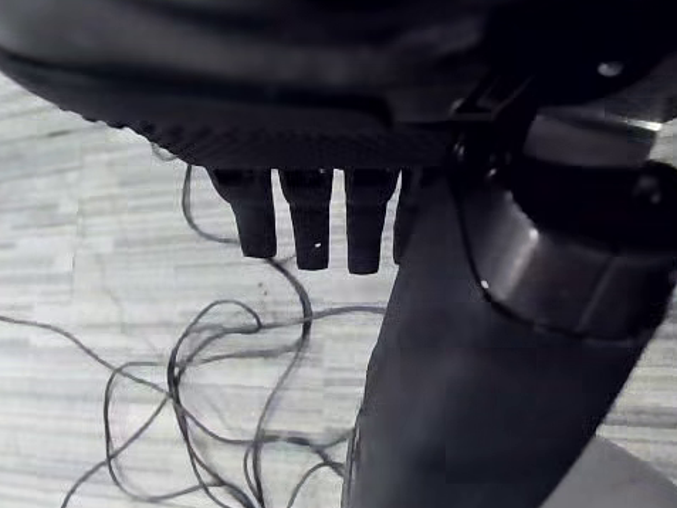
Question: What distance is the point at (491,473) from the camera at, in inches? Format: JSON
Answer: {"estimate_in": 3.0}

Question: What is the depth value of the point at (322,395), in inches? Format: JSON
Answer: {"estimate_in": 25.9}

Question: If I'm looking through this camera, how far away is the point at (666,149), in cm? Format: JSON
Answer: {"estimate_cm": 54.1}

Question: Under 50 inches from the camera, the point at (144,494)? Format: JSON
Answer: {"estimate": true}

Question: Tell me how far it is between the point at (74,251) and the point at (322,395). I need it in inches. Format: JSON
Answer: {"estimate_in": 23.1}

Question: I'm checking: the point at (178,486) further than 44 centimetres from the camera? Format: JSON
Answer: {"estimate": true}

